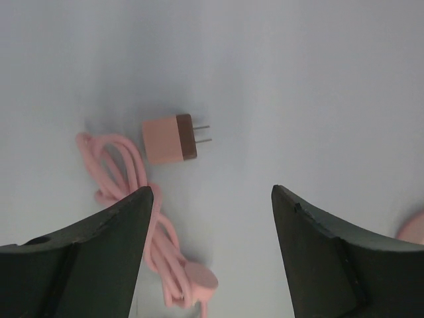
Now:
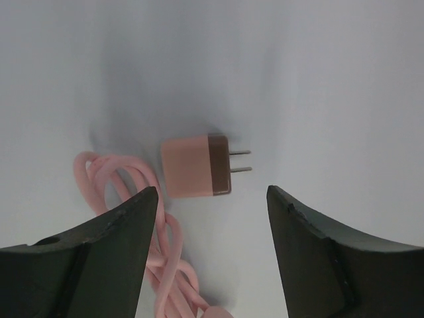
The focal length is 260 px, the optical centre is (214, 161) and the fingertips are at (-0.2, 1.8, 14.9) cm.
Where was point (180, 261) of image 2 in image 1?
[160, 215]
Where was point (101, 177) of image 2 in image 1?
[96, 153]
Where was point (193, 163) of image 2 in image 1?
[166, 138]
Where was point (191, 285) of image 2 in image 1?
[172, 242]
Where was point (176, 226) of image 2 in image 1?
[157, 190]
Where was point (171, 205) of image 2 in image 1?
[152, 173]
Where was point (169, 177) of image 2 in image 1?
[149, 147]
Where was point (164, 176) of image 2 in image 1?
[145, 146]
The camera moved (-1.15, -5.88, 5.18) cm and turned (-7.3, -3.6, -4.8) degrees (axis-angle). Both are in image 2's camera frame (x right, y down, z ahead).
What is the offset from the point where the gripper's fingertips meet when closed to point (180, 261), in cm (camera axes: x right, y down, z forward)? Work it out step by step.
In image 1: (160, 215)
Lens distortion: small
With the camera's turn undone = (160, 215) rotated by (7.3, 3.6, 4.8) degrees = (175, 177)
Disparity in y = 177 - 261 = -84 px
Pixels from centre = 177 - 161 = 16 px
Depth = (focal length * move down - pixels from centre * move ahead) / disparity = (260 * (-5.88) - 16 * 5.18) / (-84) = (-1528.8 - 82.88) / (-84) = -1611.68 / (-84) = 19.2 cm
Right of the camera = (x - centre x) * depth / focal length = (180 - 214) * 19.2 / 260 = -2.5 cm
Down from the camera = (y - centre y) * depth / focal length = (261 - 161) * 19.2 / 260 = 7.4 cm
From the fingertips = (right, down, depth) - fingertips = (-2.5, 7.4, 19.2) - (-0.2, 1.8, 14.9) = (-2.3, 5.6, 4.3) cm
If I closed now, would that point be between the fingertips? no
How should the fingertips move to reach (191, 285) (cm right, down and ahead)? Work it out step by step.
In image 1: (172, 242)
Lens distortion: small
With the camera's turn undone = (172, 242) rotated by (7.3, 3.6, 4.8) degrees = (185, 203)
Disparity in y = 203 - 285 = -82 px
Pixels from centre = 203 - 161 = 42 px
Depth = (focal length * move down - pixels from centre * move ahead) / disparity = (260 * (-5.88) - 42 * 5.18) / (-82) = (-1528.8 - 217.56) / (-82) = -1746.36 / (-82) = 21.3 cm
Right of the camera = (x - centre x) * depth / focal length = (191 - 214) * 21.3 / 260 = -1.9 cm
Down from the camera = (y - centre y) * depth / focal length = (285 - 161) * 21.3 / 260 = 10.2 cm
From the fingertips = (right, down, depth) - fingertips = (-1.9, 10.2, 21.3) - (-0.2, 1.8, 14.9) = (-1.7, 8.4, 6.4) cm
If I closed now, would that point be between the fingertips? no
